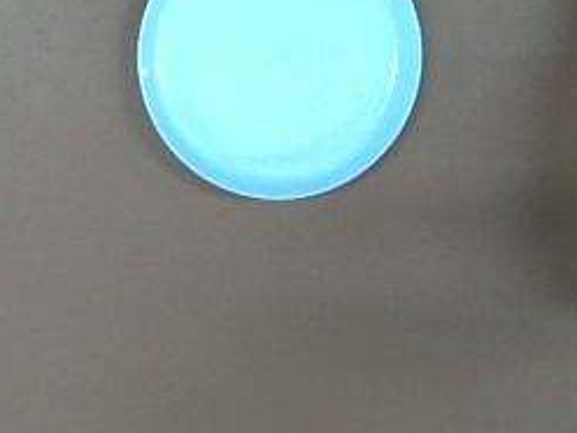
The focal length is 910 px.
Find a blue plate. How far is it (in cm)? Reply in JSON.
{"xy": [278, 50], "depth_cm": 60.2}
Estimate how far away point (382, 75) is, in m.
0.603
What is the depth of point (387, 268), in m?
0.628
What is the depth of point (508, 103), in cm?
61.5
